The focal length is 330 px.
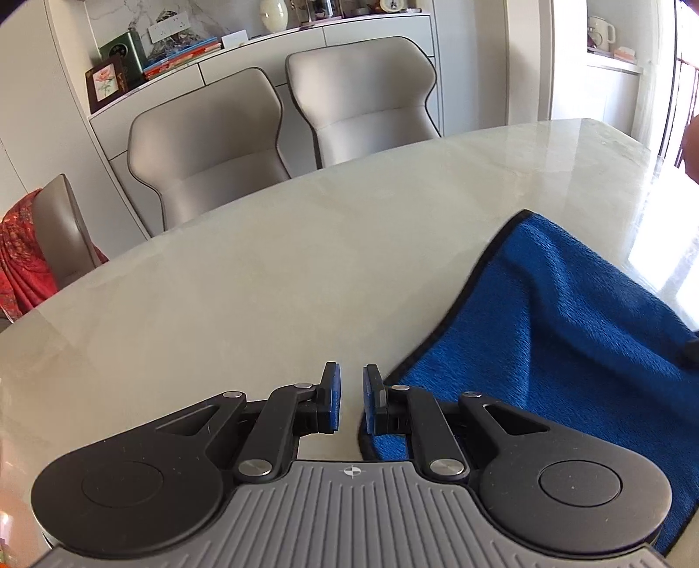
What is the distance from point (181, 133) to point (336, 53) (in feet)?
1.626

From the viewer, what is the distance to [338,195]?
0.364 meters

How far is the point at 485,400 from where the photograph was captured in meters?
0.091

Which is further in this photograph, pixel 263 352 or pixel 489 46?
pixel 489 46

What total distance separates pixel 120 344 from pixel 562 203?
1.619ft

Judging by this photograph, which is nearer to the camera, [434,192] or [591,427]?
[591,427]

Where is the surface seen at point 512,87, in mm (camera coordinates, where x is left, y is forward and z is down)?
(-709, 1054, -901)

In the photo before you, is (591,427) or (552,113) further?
(552,113)

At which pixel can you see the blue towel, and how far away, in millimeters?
(568, 341), 186 millimeters

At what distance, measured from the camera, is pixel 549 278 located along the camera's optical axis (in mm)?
198

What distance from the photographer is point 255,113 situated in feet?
2.428

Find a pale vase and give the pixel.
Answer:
(275, 13)

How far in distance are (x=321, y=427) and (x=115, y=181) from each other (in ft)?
3.982

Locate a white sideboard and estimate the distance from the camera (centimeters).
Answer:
(378, 29), 82.4 centimeters

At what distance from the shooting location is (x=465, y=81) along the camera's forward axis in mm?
1031

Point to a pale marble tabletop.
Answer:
[271, 271]

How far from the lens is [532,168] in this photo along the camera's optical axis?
1.147 feet

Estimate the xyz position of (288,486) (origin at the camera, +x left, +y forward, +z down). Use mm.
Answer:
(12, 55, 37)

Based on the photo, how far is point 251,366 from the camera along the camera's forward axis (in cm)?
22.9

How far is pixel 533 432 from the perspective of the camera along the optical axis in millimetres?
71

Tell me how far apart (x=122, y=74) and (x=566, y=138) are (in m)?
1.283

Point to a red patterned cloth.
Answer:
[22,258]
